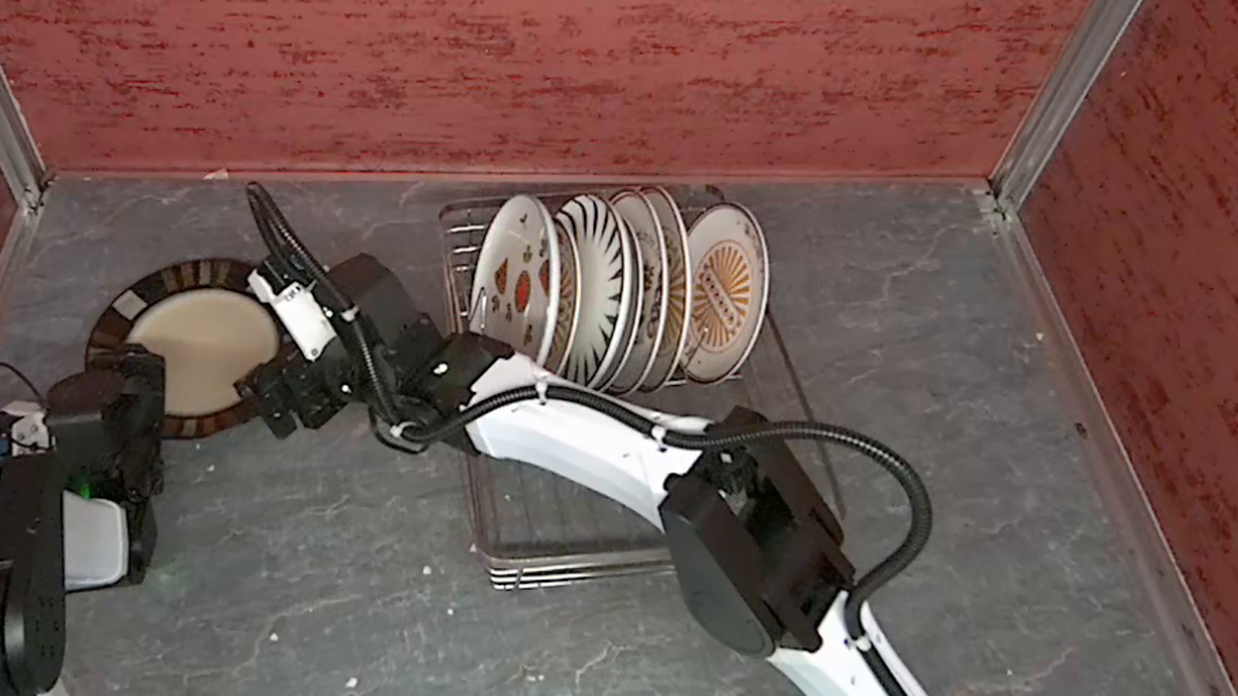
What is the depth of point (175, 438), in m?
0.994
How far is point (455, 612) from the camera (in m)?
0.903
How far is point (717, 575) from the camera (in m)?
0.589
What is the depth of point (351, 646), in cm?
88.6
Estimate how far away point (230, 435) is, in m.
1.018
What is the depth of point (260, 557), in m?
0.937
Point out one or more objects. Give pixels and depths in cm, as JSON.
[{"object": "white rear sunburst plate", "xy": [730, 274], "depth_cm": 101.1}]
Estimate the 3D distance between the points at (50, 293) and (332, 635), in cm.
52.0
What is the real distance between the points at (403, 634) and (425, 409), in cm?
25.9
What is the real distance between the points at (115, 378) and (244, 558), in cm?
23.5
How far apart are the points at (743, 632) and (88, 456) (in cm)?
48.1
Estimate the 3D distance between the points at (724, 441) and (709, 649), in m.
0.342
